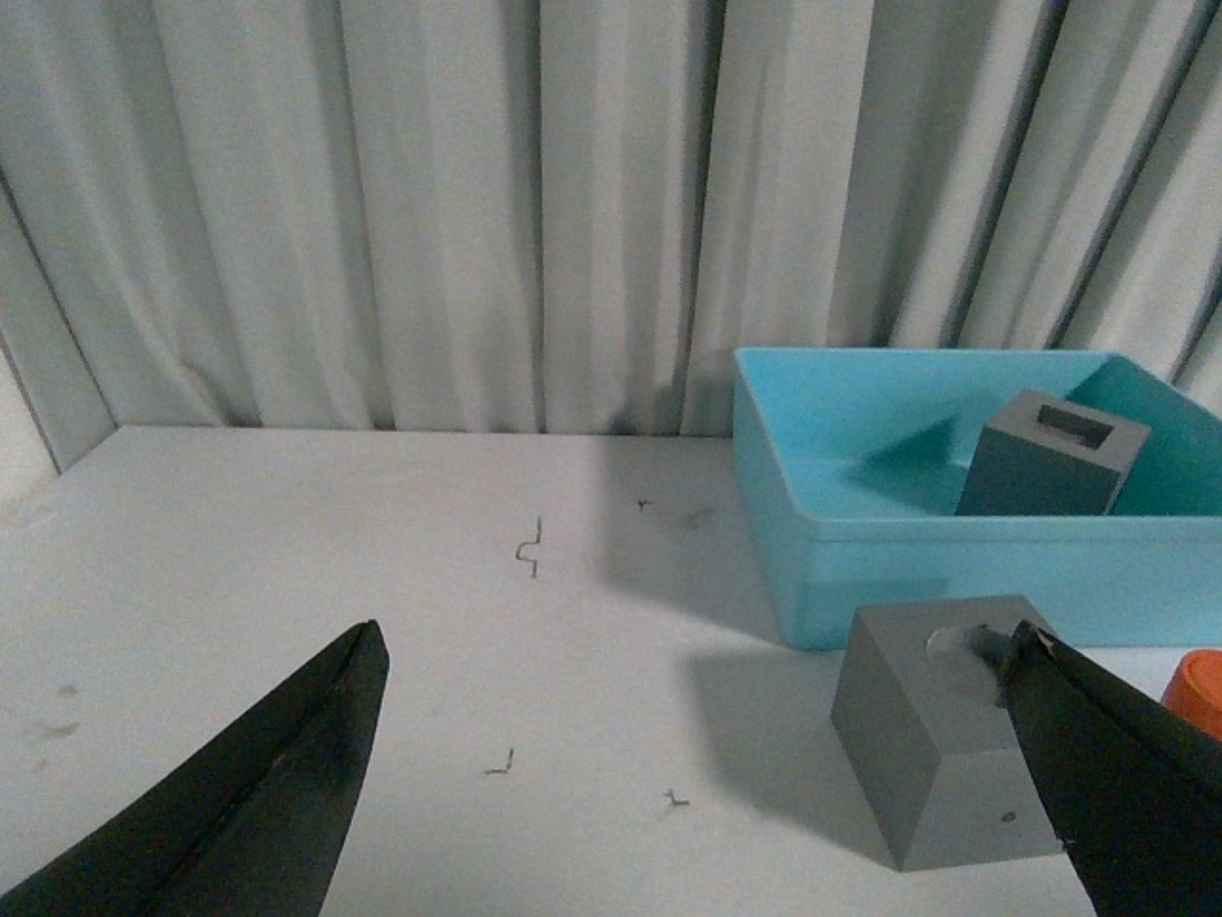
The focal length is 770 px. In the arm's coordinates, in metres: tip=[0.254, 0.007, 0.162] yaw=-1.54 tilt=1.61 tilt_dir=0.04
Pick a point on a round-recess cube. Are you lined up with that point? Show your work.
Round-recess cube: pixel (949, 751)
Spot straight below the gripper: below the image
Offset right in the image ≈ 0.131 m
Offset up in the image ≈ 0.132 m
Image right, in the arm's axes = (cos(yaw), sin(yaw)) = (cos(-1.54), sin(-1.54)) = (0.031, -1.000)
Image up, in the arm's axes = (-sin(yaw), cos(yaw)) = (1.000, 0.031)
Move = offset right · image right + offset up · image up = 0.131 · (0.031, -1.000) + 0.132 · (1.000, 0.031) = (0.136, -0.127) m
Goal = tip + move = (0.254, 0.007) + (0.136, -0.127) = (0.390, -0.120) m
Length of the move = √(0.136² + (-0.127)²) = 0.186 m
Lined up (within 0.02 m)? 0.186 ≥ 0.02, so no
